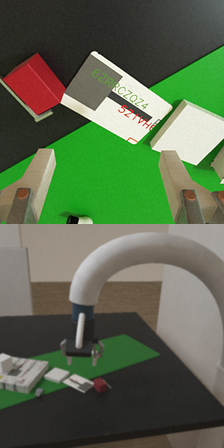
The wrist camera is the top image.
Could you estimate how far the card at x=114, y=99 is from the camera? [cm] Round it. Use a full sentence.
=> The distance from the camera to the card at x=114, y=99 is 17 centimetres.
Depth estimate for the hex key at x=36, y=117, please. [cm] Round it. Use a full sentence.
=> Looking through the camera, the hex key at x=36, y=117 is about 18 centimetres away.
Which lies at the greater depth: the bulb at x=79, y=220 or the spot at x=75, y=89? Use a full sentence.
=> Of the two, the bulb at x=79, y=220 and the spot at x=75, y=89, the farther is the bulb at x=79, y=220.
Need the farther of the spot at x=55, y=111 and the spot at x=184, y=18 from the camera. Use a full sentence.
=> Between the spot at x=55, y=111 and the spot at x=184, y=18, the greater distance from the camera belongs to the spot at x=55, y=111.
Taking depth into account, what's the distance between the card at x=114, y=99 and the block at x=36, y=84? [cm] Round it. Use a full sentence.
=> The distance from the card at x=114, y=99 to the block at x=36, y=84 is 6 centimetres.
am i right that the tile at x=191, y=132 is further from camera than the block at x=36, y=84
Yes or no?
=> yes
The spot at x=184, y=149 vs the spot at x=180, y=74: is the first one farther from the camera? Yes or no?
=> yes
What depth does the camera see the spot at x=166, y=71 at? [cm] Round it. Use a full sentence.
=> The distance from the camera to the spot at x=166, y=71 is 16 centimetres.
